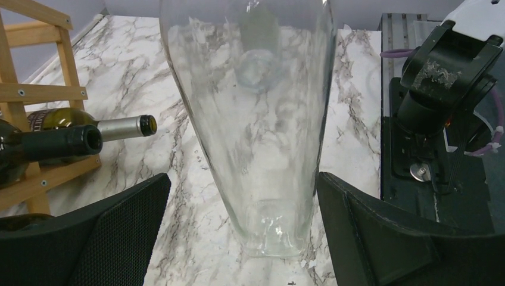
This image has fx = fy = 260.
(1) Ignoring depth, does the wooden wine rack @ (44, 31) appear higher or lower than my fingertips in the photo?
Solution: Higher
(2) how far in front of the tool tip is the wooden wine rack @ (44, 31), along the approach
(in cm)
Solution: Around 27.1 cm
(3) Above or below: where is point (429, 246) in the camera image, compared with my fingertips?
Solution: Below
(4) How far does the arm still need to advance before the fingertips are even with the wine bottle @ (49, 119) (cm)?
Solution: Around 15.3 cm
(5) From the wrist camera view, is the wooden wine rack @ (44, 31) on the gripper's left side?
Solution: Yes
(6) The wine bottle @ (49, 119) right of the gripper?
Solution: No
